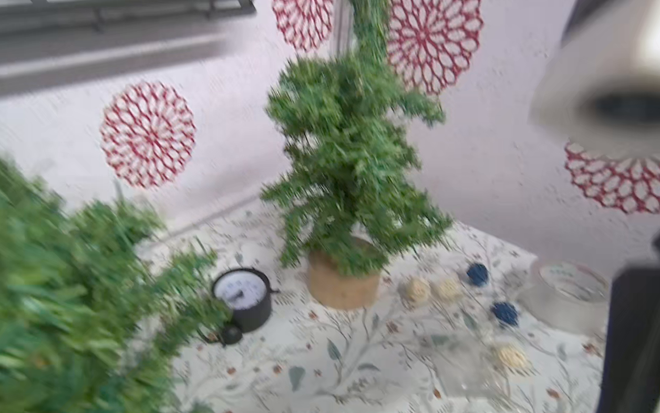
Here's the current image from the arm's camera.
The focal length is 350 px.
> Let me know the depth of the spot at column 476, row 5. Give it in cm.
65.8
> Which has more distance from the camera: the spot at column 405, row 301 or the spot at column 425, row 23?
spot at column 425, row 23
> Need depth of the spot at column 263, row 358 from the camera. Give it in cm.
42.0
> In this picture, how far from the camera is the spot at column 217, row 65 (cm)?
60.2
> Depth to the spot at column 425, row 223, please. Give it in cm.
42.7
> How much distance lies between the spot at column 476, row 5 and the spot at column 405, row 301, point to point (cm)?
47.4
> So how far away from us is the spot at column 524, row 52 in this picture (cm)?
63.9
